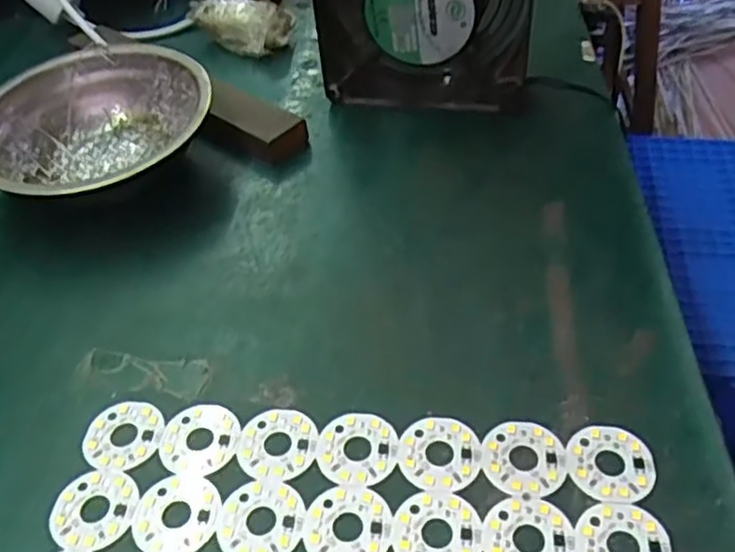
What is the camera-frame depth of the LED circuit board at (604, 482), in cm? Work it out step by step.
Edges: (566, 466), (655, 467)
Actual size across the view: about 3.2 cm
Size in the image = sqrt((655 - 566)^2 + (467 - 466)^2) = 89 px
Focal length: about 700 px
Distance from the camera = focal length * actual size / size in the image = 700 * 3.2 / 89 = 25.2 cm
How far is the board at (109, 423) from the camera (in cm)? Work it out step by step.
Edges: (83, 437), (160, 437)
Actual size across the view: about 3.0 cm
Size in the image = 160 - 83 = 77 px
Distance from the camera = focal length * actual size / size in the image = 700 * 3.0 / 77 = 27.3 cm
